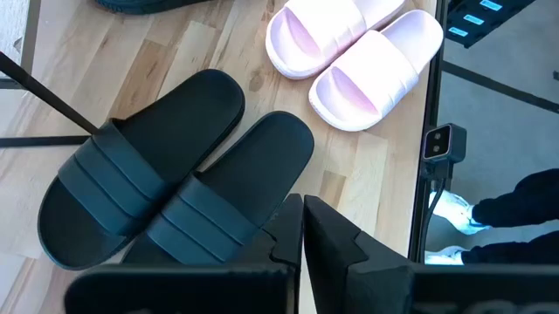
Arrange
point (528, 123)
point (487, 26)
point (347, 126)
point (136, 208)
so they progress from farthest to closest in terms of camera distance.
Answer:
point (528, 123), point (487, 26), point (347, 126), point (136, 208)

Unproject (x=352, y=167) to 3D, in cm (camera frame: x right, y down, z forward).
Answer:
(9.6, 1.0, 38.4)

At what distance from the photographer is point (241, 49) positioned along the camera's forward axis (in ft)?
1.275

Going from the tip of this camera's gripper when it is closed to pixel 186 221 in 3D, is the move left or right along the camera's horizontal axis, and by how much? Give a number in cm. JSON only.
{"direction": "left", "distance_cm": 9.9}

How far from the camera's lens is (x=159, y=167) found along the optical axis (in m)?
0.274

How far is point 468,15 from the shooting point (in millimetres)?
645

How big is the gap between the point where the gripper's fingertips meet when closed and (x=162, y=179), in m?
0.195

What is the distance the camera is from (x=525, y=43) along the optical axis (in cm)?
177.6

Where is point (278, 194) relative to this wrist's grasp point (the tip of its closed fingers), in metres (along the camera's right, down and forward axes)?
(-0.014, 0.021, 0.212)

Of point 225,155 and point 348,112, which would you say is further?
point 348,112

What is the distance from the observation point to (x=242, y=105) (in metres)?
0.344

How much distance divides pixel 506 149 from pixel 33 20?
1939 millimetres

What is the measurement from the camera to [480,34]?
0.681 meters

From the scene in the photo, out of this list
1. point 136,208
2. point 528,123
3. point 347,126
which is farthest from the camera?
point 528,123

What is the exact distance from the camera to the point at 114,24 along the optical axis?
0.360m

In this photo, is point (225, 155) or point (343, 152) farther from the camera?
point (343, 152)

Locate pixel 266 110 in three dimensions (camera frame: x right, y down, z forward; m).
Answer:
(-0.019, -0.065, 0.376)

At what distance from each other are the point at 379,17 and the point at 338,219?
16.31 inches

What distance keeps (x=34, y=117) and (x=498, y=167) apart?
185.8cm

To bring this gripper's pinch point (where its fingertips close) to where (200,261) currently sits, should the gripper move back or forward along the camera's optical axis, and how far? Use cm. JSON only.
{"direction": "forward", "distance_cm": 15.6}

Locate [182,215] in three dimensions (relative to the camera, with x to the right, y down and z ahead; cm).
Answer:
(-9.3, 5.3, 26.5)

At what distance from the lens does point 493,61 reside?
5.508ft

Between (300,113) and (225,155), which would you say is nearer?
(225,155)

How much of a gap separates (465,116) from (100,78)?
170.7 centimetres

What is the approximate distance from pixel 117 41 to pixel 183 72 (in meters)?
0.091

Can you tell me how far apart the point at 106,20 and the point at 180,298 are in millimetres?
433

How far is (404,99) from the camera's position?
0.427 metres
